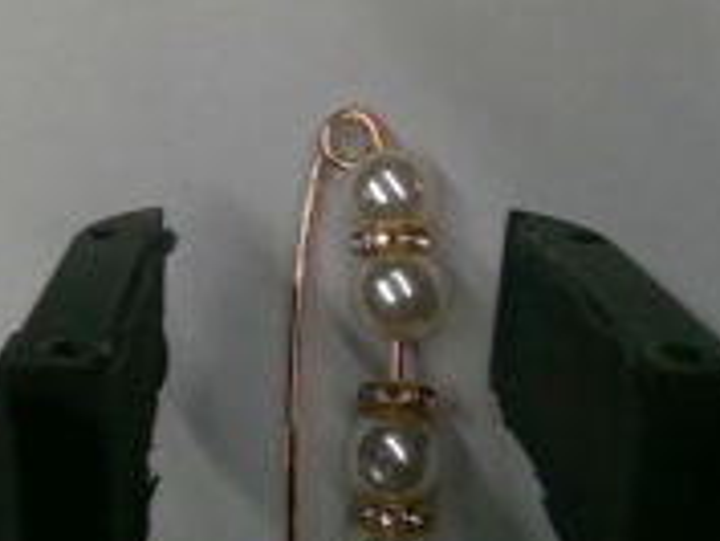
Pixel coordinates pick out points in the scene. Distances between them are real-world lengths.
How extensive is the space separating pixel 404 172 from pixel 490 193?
1.1 centimetres

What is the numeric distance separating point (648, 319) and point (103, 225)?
5.5 cm

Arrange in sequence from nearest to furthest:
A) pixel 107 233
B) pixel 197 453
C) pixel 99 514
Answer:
pixel 99 514 → pixel 107 233 → pixel 197 453

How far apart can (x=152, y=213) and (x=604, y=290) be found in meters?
0.056

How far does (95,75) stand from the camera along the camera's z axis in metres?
0.114

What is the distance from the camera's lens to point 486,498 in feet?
0.360

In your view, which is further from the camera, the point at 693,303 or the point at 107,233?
the point at 693,303

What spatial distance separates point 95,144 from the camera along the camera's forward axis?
11.3 centimetres

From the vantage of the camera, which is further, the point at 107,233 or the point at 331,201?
the point at 331,201

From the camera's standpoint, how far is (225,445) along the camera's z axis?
0.360ft

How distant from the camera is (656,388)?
0.070m

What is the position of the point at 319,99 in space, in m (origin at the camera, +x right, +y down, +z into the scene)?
(-0.006, -0.022, 0.114)

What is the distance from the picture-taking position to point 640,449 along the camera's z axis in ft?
0.235

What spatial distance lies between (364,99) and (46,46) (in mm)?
44

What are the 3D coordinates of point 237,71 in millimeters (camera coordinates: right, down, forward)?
(-16, -26, 114)

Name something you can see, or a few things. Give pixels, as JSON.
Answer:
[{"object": "thin gold-wire pin", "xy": [372, 396]}]

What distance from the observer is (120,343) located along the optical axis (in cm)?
7.1

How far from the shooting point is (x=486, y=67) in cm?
11.5
